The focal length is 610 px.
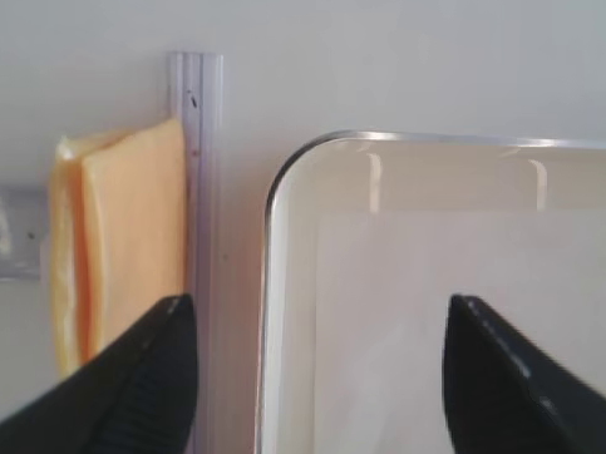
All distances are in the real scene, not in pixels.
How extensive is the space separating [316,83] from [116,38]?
7.3cm

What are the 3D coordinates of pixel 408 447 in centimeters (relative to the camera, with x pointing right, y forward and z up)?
(4.5, 27.0, -9.3)

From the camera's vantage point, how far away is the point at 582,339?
10.37 inches

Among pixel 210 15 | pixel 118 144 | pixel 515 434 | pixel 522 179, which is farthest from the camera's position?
pixel 522 179

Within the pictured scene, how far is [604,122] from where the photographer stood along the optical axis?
0.777ft

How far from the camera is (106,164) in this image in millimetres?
138

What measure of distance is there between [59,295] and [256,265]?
111 millimetres

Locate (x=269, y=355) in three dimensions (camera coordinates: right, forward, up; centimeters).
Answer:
(-1.3, 24.3, -5.0)

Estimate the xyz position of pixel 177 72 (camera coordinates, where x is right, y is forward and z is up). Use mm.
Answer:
(-45, 218, 55)

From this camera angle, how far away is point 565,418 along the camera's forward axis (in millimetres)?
79

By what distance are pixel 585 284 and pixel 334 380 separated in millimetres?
112

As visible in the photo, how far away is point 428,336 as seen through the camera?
25.8cm

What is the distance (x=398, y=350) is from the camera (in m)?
0.26

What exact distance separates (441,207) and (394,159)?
2.8 centimetres

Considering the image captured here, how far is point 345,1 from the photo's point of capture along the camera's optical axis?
217 mm

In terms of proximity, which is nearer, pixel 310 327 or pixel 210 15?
pixel 210 15

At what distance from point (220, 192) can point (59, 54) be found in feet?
0.24

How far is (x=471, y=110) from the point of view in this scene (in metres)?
0.23

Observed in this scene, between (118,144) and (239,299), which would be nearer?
(118,144)

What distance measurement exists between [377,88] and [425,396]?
0.13 metres

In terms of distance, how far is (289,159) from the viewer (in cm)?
21.9

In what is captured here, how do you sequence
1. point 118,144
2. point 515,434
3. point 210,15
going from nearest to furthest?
1. point 515,434
2. point 118,144
3. point 210,15

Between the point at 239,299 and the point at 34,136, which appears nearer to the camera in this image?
the point at 34,136
